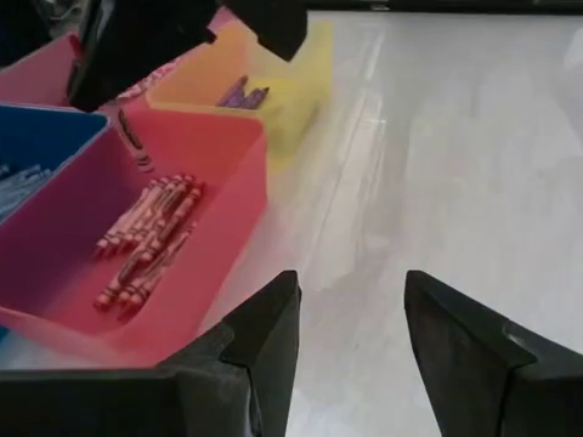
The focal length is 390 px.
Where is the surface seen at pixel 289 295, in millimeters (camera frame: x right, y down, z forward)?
(0, 17, 89)

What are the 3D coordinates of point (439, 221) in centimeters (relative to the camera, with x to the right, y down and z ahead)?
(11.7, 0.2, 30.3)

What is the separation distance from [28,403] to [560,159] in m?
0.406

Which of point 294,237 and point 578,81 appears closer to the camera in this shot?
point 294,237

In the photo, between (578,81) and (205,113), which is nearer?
(205,113)

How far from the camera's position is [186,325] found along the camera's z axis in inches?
9.59

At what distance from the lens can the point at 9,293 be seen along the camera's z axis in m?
0.260

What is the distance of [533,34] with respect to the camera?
0.548 m

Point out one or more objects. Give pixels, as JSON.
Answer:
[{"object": "red tray", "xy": [216, 182]}]

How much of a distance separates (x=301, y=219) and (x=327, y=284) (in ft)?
0.231

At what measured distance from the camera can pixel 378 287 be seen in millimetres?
266

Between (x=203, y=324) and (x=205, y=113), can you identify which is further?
(x=205, y=113)

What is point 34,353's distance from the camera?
0.860 feet

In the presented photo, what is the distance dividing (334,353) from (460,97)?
1.127 feet

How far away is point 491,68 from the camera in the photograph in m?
0.484

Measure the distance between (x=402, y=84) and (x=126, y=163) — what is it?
1.082 ft

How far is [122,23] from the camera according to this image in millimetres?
193

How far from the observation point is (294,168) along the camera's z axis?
37.6 cm
